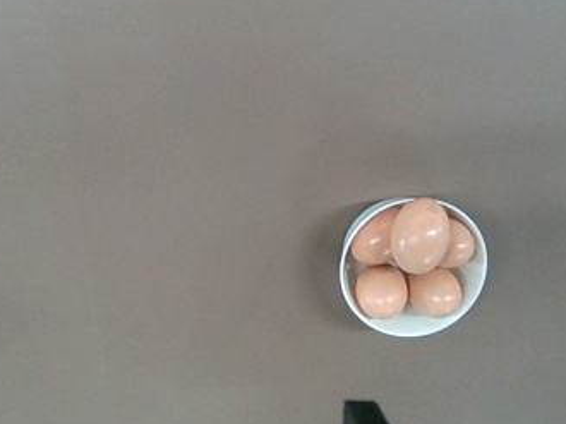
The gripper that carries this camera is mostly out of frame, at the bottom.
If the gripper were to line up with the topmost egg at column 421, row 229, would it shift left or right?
right
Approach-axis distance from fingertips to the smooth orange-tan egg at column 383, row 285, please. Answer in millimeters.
373 millimeters
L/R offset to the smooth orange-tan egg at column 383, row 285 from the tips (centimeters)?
right by 16.6 centimeters
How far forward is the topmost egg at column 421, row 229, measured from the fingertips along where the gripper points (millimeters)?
352 millimeters
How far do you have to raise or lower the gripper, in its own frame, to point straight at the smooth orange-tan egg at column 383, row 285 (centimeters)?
down by 7.7 centimeters
